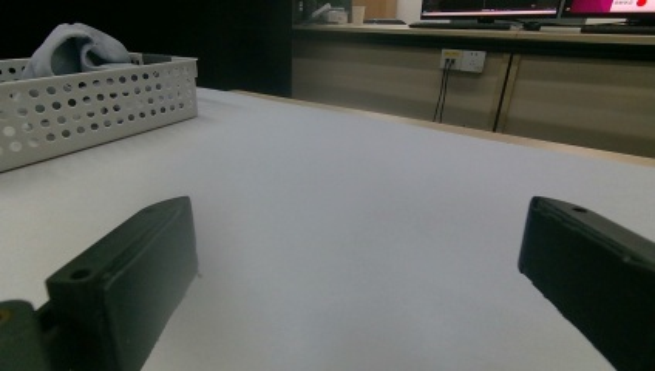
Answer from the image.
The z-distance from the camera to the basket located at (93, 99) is 15.0 inches.
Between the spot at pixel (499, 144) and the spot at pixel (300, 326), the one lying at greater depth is the spot at pixel (499, 144).
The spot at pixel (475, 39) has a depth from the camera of 50.8 inches.
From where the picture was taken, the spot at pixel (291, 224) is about 10.2 inches away.
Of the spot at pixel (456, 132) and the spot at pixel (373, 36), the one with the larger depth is the spot at pixel (373, 36).
